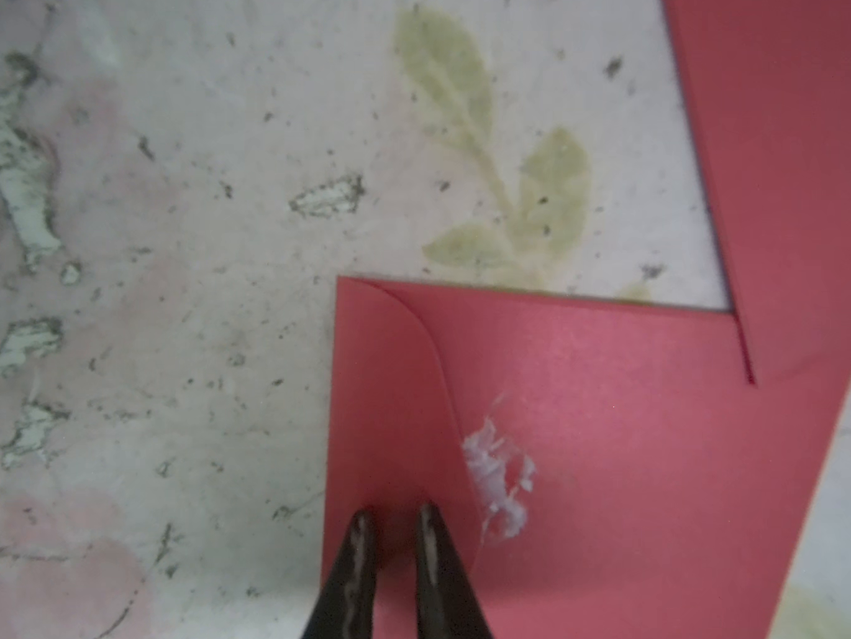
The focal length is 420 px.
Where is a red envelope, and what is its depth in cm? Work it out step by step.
Location: (650, 489)
Edge pixels: (329, 465), (806, 511)
Apparent size = √((806 − 329)² + (511 − 465)²) = 479 px
Real size ≈ 10.6 cm
Depth = focal length × real size / apparent size = 420 × 10.6 / 479 = 9.3 cm
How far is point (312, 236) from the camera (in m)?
0.08
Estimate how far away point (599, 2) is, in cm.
7.3
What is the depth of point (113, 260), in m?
0.08
